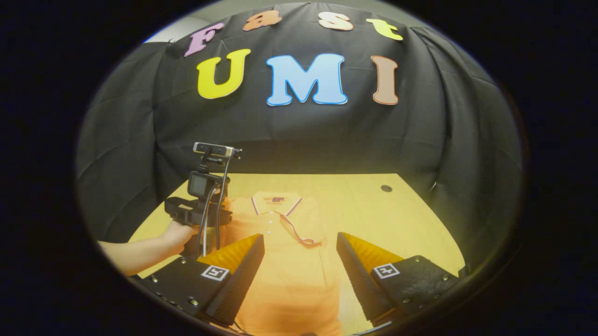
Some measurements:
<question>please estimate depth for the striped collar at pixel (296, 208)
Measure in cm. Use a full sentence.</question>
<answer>The estimated depth of the striped collar at pixel (296, 208) from the camera is 45.4 cm.</answer>
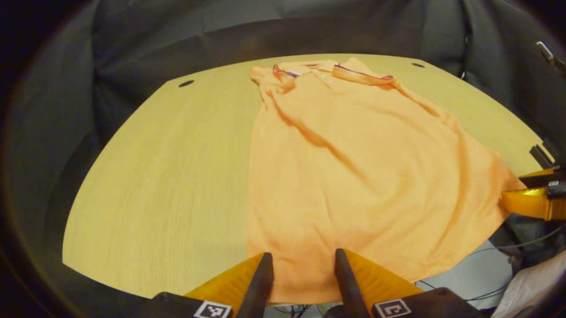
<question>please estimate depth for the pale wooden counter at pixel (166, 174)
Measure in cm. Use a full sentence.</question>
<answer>The estimated depth of the pale wooden counter at pixel (166, 174) from the camera is 24.0 cm.</answer>
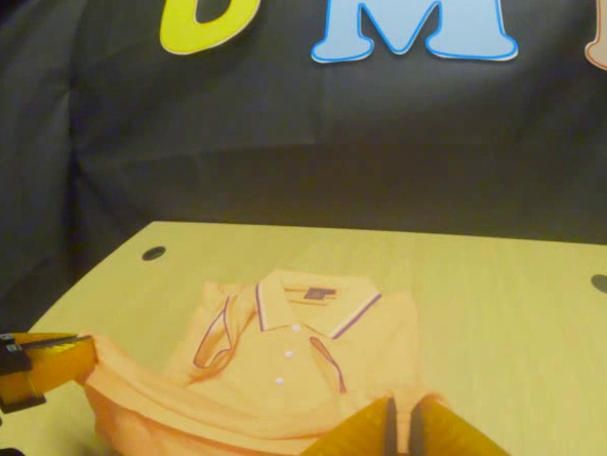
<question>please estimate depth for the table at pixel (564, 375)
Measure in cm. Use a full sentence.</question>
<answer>The estimated depth of the table at pixel (564, 375) from the camera is 22.9 cm.</answer>
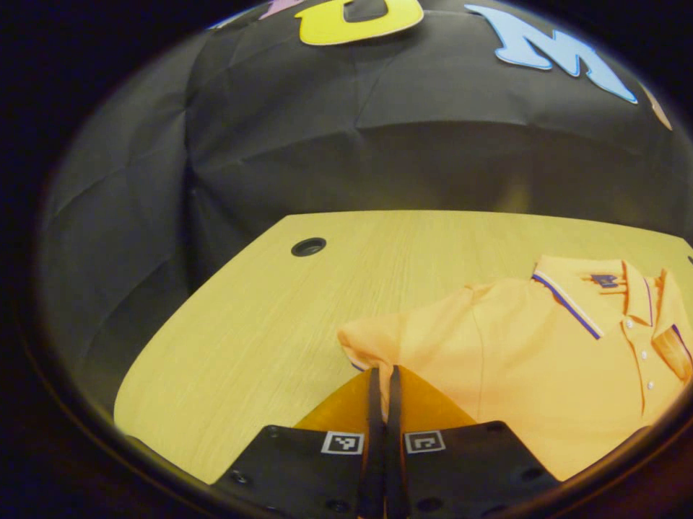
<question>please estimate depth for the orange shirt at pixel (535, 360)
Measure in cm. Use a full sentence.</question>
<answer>The estimated depth of the orange shirt at pixel (535, 360) from the camera is 11.1 cm.</answer>
